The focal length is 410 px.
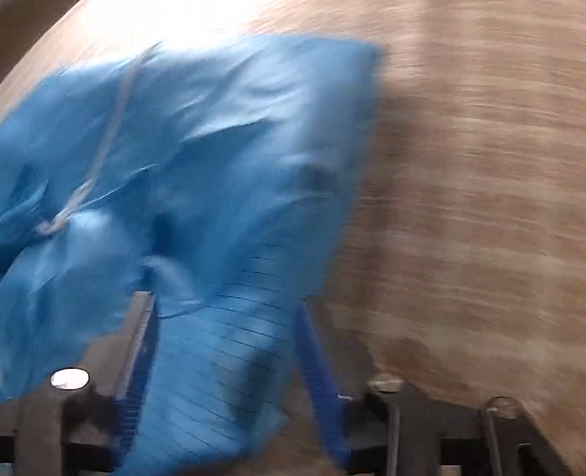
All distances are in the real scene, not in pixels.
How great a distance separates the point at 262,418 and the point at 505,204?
14.3 cm

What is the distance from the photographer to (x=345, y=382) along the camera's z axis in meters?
0.082

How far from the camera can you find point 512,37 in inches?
9.43

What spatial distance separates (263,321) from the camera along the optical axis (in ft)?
0.492

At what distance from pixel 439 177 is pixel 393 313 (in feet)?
0.241

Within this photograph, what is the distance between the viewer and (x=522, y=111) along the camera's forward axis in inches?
8.11

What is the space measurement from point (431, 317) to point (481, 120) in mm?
117

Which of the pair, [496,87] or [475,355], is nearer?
[475,355]

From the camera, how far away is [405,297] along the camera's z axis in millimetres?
174

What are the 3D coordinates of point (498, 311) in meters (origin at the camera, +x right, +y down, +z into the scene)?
(0.088, 0.033, 0.159)

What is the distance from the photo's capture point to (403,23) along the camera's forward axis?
10.98 inches

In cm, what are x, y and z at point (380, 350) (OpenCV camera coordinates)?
(3.7, 4.7, 16.6)

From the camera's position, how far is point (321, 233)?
0.166 meters

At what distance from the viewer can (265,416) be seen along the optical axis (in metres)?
0.143

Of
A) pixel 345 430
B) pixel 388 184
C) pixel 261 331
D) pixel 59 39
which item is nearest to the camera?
pixel 345 430

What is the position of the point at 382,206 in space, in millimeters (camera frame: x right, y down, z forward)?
(44, -14, 201)

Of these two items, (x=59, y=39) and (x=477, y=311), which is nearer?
(x=477, y=311)

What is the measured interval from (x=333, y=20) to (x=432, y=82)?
0.389 feet

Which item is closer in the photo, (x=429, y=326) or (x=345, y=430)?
(x=345, y=430)

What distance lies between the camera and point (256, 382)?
0.467 ft

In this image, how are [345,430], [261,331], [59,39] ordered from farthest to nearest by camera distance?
[59,39] > [261,331] > [345,430]

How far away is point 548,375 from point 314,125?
150 millimetres

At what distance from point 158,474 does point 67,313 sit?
92 millimetres
